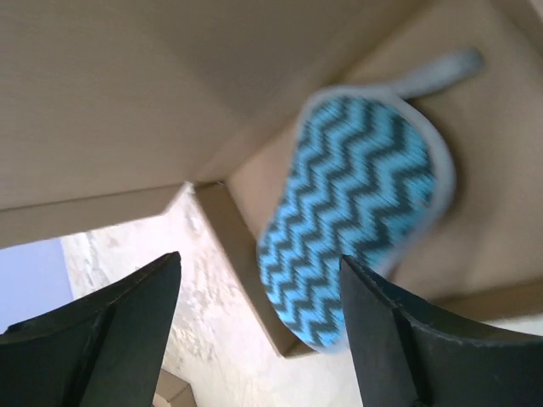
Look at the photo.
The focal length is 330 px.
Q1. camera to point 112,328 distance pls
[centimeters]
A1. Roughly 8.5cm.

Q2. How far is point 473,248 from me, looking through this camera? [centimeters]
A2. It's about 15.9cm away.

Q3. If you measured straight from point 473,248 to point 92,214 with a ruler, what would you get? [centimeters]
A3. Best guess: 20.5cm.

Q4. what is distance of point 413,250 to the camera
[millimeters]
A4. Estimated at 178mm.

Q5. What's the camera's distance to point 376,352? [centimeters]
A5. Approximately 9.4cm.

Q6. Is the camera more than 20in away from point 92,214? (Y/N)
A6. N.

